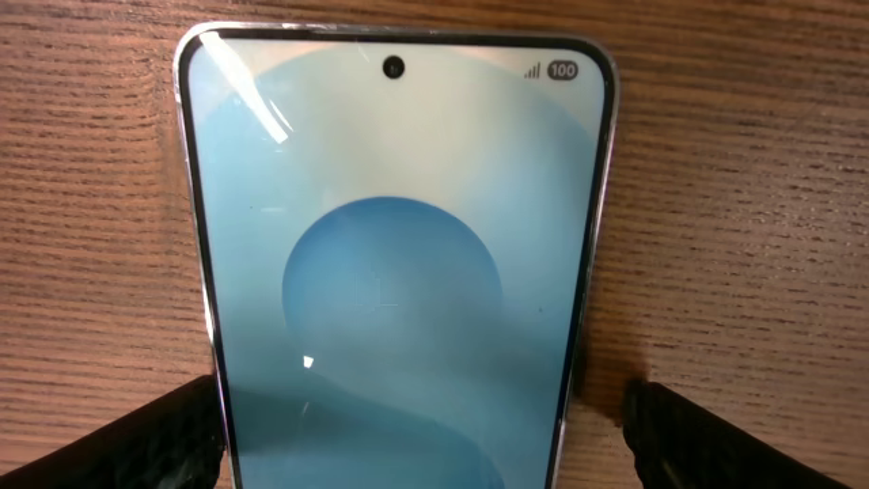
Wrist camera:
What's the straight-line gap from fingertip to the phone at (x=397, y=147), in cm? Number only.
5
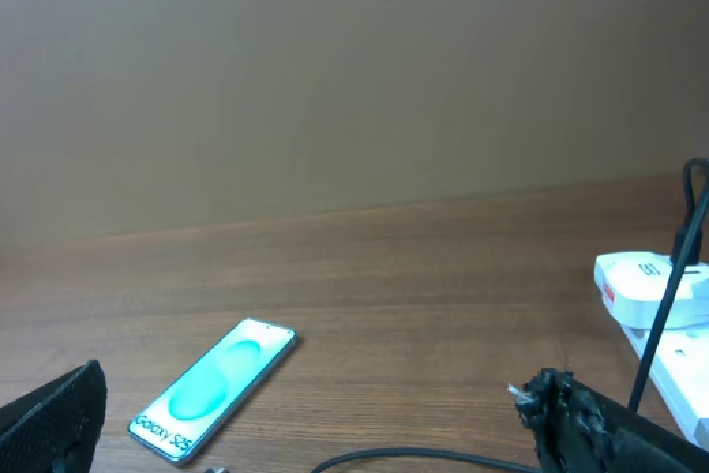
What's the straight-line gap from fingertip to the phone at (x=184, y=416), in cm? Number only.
28
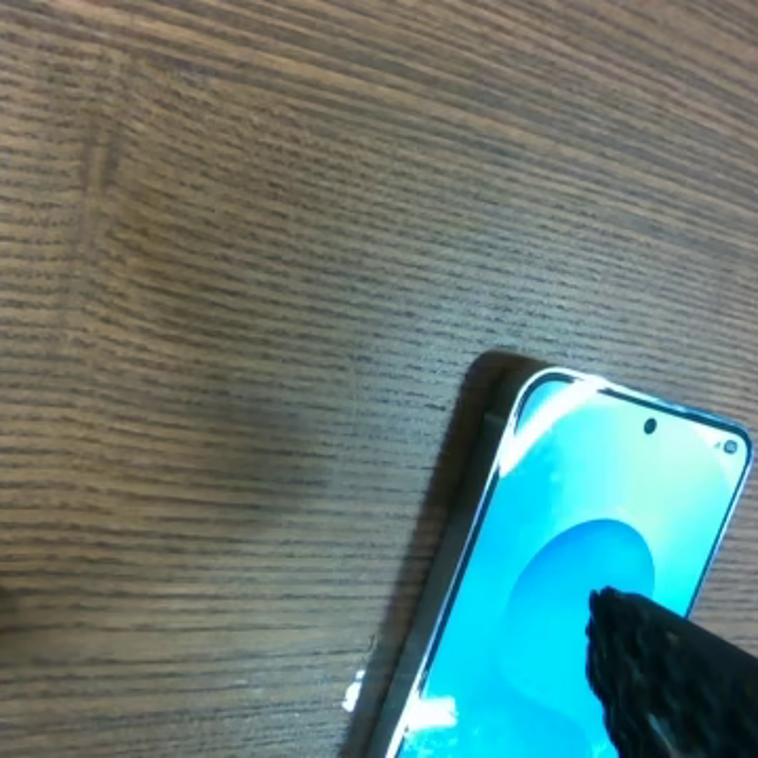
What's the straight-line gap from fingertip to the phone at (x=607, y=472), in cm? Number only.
8
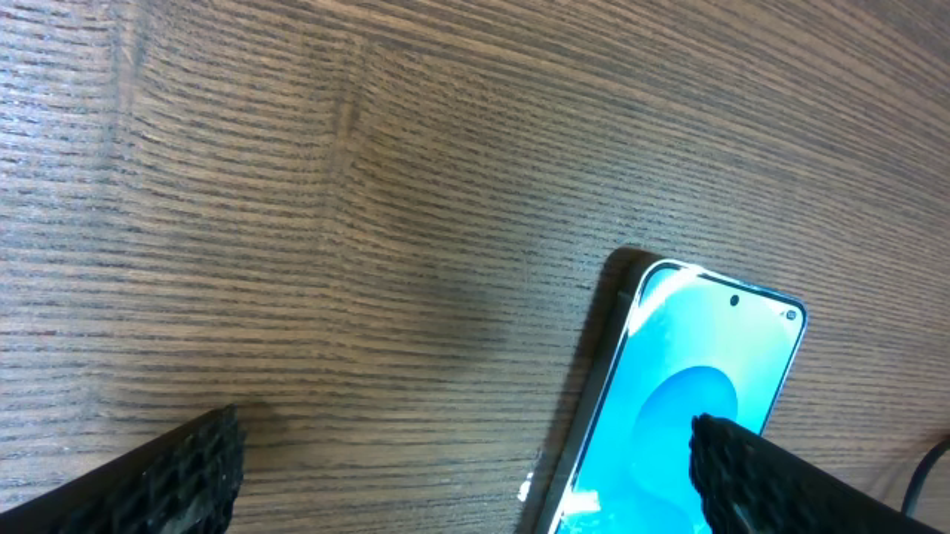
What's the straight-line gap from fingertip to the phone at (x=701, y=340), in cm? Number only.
8
